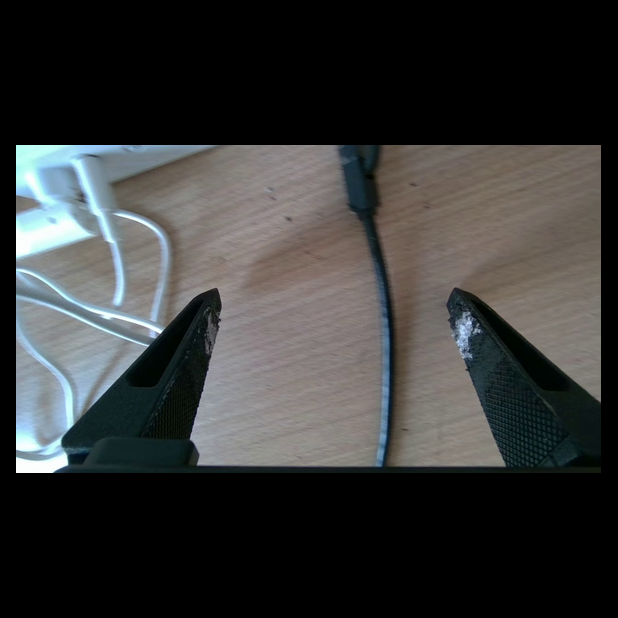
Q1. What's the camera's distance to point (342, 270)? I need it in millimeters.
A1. I'd say 133 mm.

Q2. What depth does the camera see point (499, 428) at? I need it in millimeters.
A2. Looks like 90 mm.

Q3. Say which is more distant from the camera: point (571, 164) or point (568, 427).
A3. Farther: point (571, 164)

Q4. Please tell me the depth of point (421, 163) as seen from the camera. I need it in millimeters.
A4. About 120 mm from the camera.

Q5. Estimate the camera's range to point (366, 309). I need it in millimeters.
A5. Looks like 136 mm.

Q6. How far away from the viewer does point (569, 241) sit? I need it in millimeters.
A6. Depth: 120 mm.

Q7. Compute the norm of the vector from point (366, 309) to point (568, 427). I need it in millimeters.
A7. About 82 mm.

